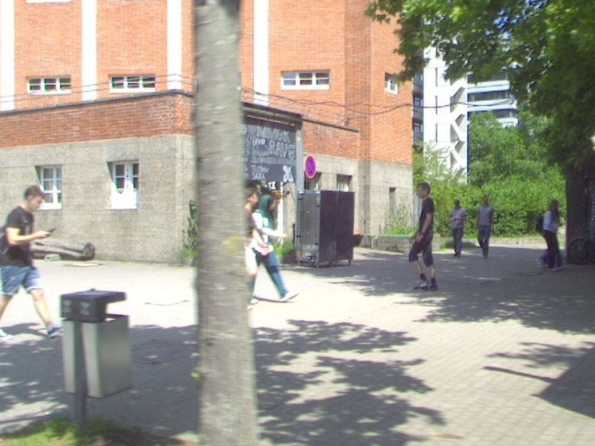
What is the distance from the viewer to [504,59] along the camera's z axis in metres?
9.53

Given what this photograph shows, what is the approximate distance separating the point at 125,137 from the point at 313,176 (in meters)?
5.17

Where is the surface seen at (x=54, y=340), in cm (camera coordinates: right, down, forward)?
(-286, 133, 854)

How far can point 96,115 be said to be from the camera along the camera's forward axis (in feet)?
63.4

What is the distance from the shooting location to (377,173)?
25.6 meters

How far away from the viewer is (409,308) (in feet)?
32.5

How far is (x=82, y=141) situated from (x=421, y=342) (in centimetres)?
1459

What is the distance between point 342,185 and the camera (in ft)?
81.6

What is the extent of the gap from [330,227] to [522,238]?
3652cm

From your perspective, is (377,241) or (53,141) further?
(377,241)

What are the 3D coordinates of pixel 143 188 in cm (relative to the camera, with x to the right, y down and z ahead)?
(-391, -84, 1836)

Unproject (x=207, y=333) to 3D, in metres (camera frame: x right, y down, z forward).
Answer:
(-1.06, 1.27, 8.58)

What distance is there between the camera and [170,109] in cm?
1780

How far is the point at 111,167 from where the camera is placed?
1917 centimetres

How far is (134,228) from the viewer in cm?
1857

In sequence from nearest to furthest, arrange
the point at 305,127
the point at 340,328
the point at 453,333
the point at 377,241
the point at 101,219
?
the point at 453,333
the point at 340,328
the point at 101,219
the point at 305,127
the point at 377,241

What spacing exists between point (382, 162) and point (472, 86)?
13982 millimetres

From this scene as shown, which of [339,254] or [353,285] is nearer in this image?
[353,285]

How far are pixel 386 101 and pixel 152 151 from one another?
35.7 ft

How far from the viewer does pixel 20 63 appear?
27619mm

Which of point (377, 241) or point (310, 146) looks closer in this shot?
point (310, 146)

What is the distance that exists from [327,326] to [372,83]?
58.1 ft

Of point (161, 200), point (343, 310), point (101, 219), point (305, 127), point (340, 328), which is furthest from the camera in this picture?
point (305, 127)
